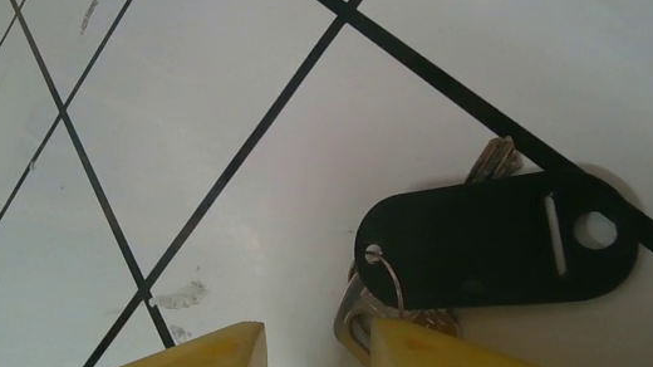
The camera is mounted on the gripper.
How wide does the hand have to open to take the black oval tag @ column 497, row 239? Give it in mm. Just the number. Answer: 22
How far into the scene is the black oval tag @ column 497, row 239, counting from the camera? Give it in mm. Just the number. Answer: 88
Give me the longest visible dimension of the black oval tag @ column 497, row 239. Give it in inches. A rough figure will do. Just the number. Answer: 2
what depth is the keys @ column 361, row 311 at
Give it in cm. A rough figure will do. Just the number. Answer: 10
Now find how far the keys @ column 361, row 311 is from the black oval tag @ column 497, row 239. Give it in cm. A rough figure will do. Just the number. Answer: 3
